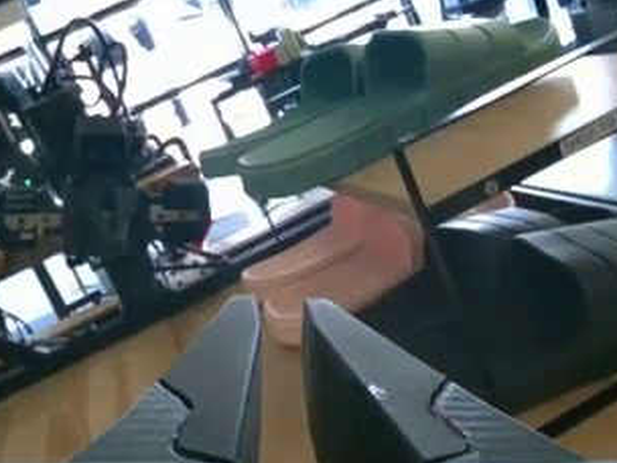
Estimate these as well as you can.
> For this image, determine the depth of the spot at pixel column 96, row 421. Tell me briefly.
Roughly 578 mm from the viewpoint.
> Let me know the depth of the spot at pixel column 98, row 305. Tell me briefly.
Roughly 781 mm.
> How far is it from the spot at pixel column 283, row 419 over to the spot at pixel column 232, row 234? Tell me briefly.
Looks like 417 mm.
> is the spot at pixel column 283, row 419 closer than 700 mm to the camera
Yes
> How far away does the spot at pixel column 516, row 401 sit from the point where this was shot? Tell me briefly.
Looks like 387 mm.
